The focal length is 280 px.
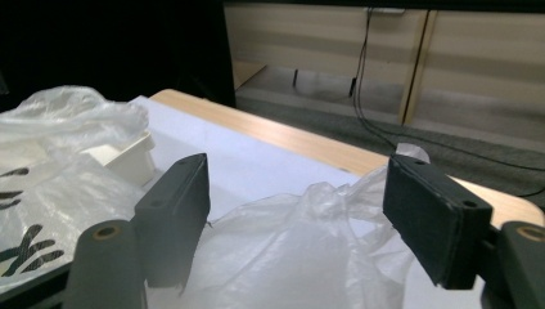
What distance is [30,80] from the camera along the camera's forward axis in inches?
46.22

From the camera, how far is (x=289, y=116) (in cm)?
172.7

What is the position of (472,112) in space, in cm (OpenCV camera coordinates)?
(110.7, -22.8, 153.3)

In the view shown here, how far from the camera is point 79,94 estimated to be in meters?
0.214

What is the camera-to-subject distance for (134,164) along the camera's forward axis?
1.366 feet

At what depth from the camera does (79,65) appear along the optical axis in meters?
1.300

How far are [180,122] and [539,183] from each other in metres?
1.432

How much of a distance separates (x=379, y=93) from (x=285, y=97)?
608 millimetres

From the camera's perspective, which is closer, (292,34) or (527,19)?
(527,19)

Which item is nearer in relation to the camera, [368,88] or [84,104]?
[84,104]

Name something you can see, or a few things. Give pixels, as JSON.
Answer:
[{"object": "crumpled bag handle", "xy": [302, 237]}]

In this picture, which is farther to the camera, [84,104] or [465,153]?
[465,153]

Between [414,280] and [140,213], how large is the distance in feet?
1.027

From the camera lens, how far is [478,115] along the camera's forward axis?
1.509 meters

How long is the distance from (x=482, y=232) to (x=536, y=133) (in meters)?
1.813

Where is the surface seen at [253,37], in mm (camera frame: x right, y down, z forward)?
(-111, -705, 1698)

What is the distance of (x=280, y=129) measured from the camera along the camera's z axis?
1.818 feet

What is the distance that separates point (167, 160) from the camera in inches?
19.48
